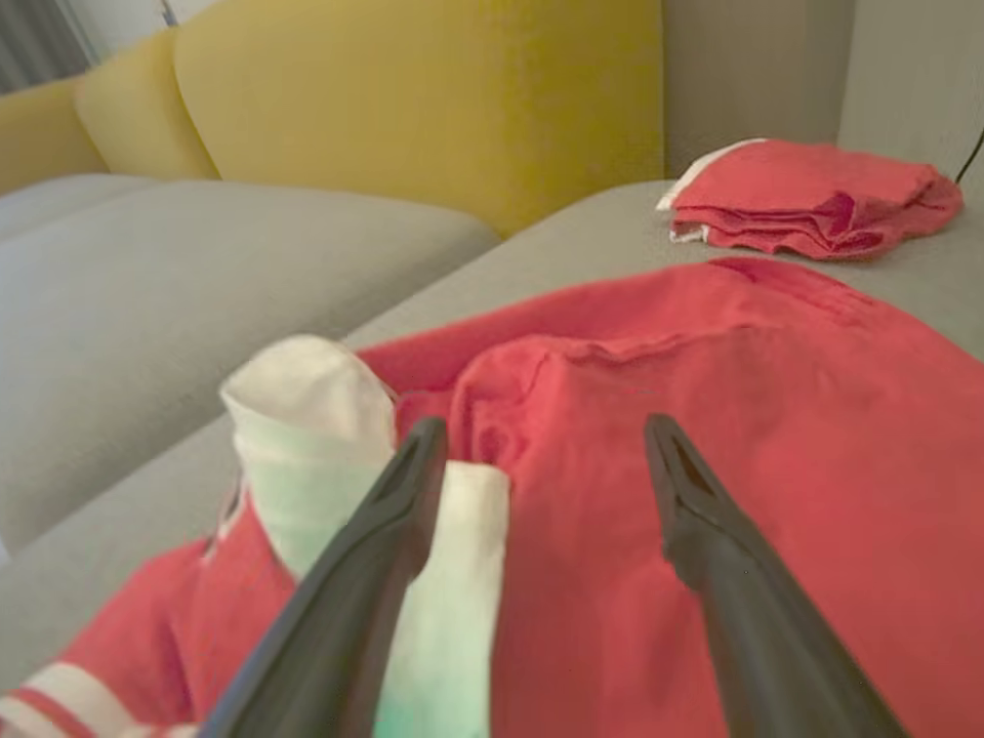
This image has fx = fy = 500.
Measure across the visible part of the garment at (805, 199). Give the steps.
True span ≈ 18.3 cm
Edges: (676, 182), (950, 219)
Span in pixels = √((950 − 676)² + (219 − 182)²) = 276 px
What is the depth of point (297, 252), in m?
0.537
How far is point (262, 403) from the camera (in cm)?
11.2
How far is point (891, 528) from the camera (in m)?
0.154
